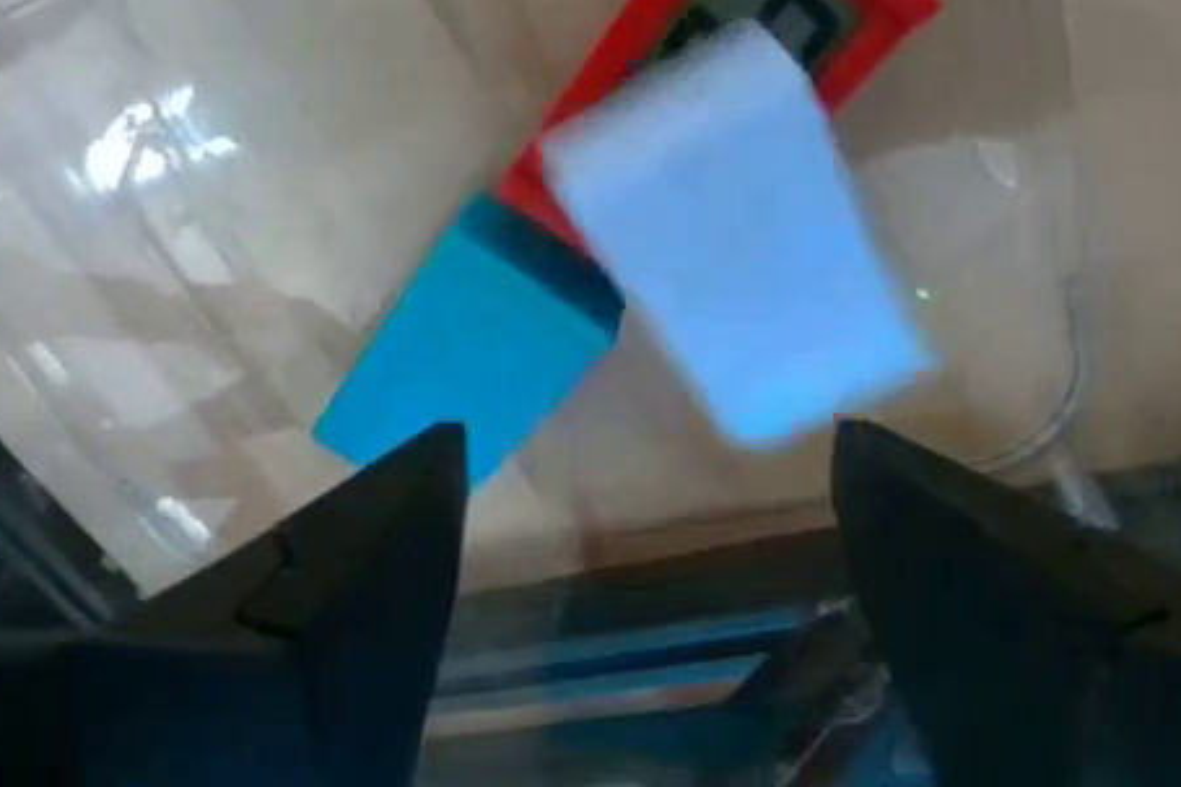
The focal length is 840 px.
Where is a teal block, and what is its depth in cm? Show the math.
Pixel: (494, 336)
Edge pixels: (393, 311), (549, 415)
Size in pixels = √((549 − 393)² + (415 − 311)²) = 187 px
Actual size ≈ 3.4 cm
Distance = focal length × actual size ÷ size in pixels = 840 × 3.4 ÷ 187 = 15.3 cm
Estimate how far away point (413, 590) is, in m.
0.082
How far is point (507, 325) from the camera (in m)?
0.149
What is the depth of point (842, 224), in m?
0.116
